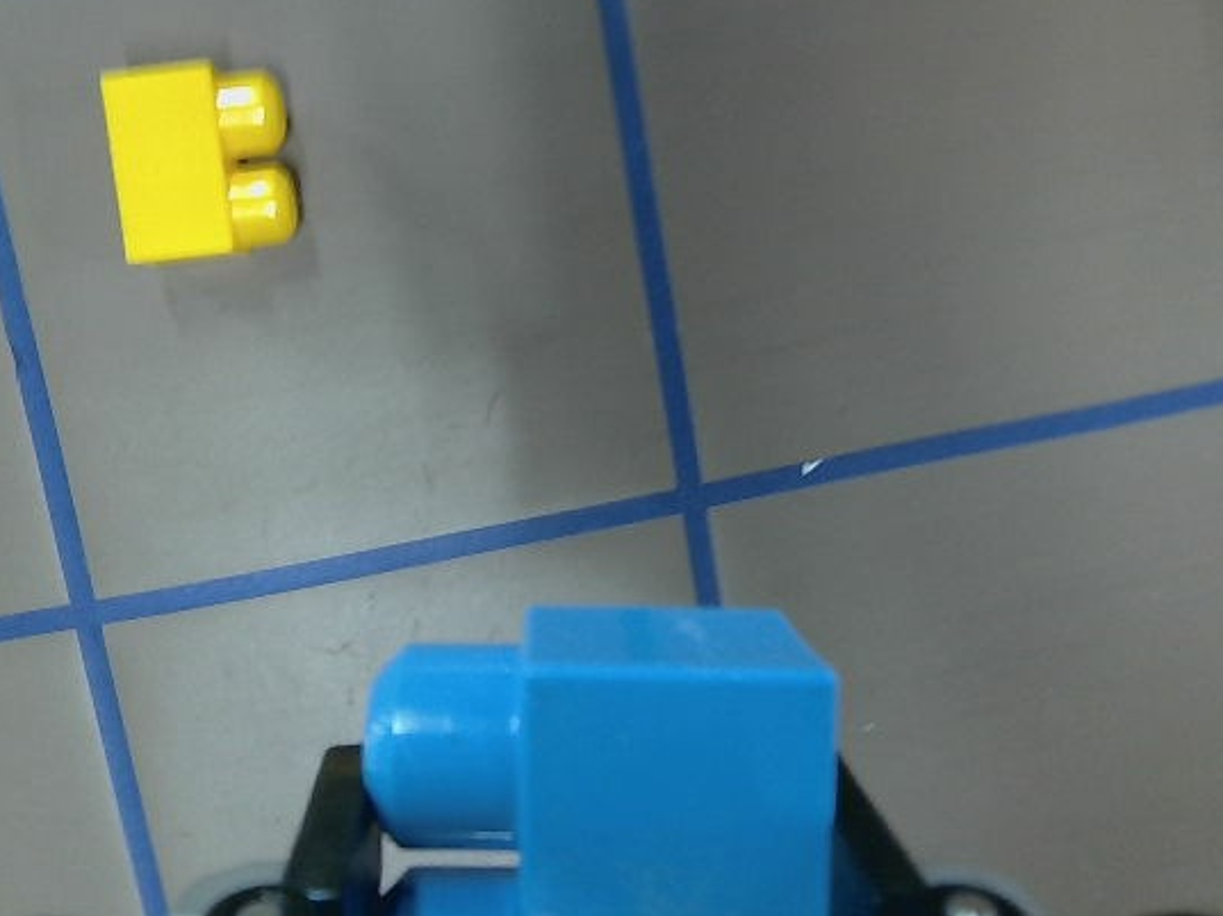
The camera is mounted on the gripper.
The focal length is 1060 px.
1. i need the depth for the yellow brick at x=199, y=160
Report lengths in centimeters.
Approximately 37.1 cm.
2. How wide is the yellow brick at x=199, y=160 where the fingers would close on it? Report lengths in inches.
2.4 in
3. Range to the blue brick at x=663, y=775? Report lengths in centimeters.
Roughly 12.4 cm.
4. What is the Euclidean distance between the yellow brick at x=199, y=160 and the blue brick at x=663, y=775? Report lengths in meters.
Looks like 0.307 m.
